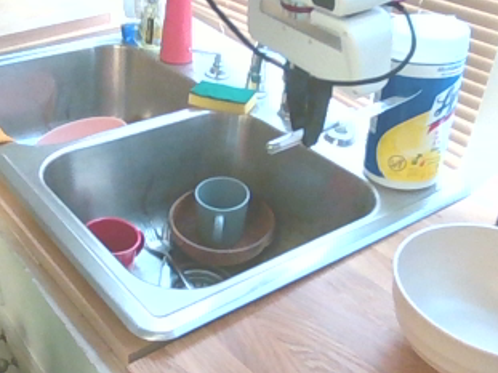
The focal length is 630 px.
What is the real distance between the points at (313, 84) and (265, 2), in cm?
10.7
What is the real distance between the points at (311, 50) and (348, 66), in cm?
6.0
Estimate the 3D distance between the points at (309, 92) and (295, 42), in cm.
5.5
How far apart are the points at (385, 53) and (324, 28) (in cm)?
6.4
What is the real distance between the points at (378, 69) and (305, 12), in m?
0.092
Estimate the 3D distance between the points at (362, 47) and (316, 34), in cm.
6.7
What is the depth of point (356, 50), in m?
0.567
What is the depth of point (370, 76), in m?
0.586
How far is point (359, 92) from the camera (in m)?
0.594
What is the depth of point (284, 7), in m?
0.628
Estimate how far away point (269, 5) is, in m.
0.680
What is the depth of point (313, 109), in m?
0.686
